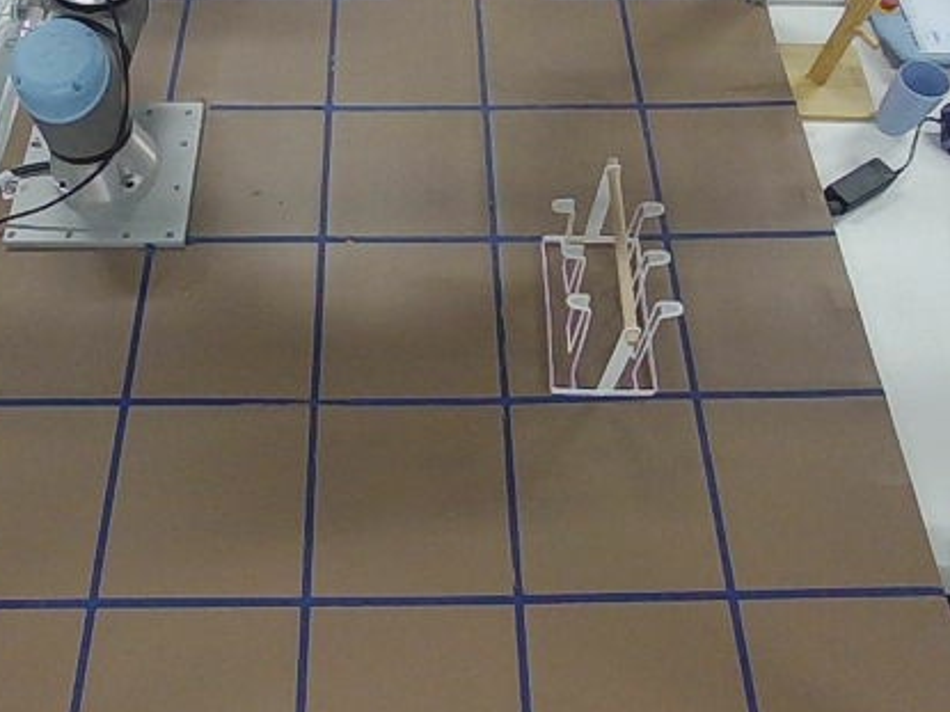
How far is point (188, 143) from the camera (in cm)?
125.3
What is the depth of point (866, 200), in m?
1.291
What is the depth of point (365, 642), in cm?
92.4
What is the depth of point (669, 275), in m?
1.144
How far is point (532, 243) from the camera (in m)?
1.175
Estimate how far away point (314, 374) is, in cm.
108.2
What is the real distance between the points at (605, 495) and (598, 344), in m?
0.196
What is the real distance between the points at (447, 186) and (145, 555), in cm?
63.1
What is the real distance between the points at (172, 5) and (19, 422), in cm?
73.2
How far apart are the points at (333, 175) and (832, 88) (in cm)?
84.1
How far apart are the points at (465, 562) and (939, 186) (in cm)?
95.4
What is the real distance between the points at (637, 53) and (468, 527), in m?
0.802
